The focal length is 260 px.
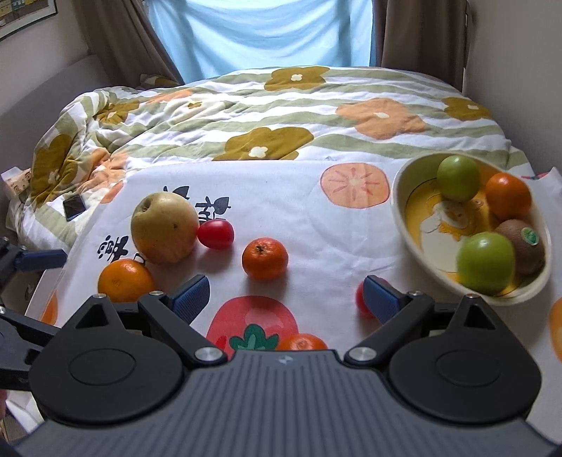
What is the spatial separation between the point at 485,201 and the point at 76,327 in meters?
0.367

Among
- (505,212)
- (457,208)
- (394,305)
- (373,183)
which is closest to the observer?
(394,305)

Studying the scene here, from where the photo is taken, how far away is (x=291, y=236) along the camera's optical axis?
0.259 m

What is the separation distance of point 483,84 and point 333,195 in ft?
4.081

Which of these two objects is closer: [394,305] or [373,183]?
[394,305]

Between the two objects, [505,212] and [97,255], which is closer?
[505,212]

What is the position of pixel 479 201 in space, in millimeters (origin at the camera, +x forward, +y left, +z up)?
(249, -233, 18)

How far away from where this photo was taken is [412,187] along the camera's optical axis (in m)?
0.266

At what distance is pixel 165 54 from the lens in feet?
4.216

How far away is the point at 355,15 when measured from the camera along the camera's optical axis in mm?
1114

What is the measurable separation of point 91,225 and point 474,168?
485 millimetres

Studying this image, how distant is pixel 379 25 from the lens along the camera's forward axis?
1058mm

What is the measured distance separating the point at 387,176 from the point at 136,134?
98.6cm

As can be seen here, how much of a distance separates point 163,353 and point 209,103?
1.068 m

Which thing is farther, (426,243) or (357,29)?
(357,29)

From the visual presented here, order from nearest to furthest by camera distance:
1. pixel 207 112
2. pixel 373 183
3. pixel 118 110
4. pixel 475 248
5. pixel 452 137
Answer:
pixel 475 248, pixel 373 183, pixel 452 137, pixel 207 112, pixel 118 110

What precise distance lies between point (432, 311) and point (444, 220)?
201mm

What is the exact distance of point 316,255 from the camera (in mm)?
241

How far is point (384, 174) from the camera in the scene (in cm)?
30.5

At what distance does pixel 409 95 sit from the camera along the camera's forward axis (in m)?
0.856

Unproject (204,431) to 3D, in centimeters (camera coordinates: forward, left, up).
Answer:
(3.3, 1.4, -3.8)

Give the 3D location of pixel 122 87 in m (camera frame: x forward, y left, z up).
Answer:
(1.194, 0.951, 0.755)

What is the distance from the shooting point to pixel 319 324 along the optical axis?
0.640 ft
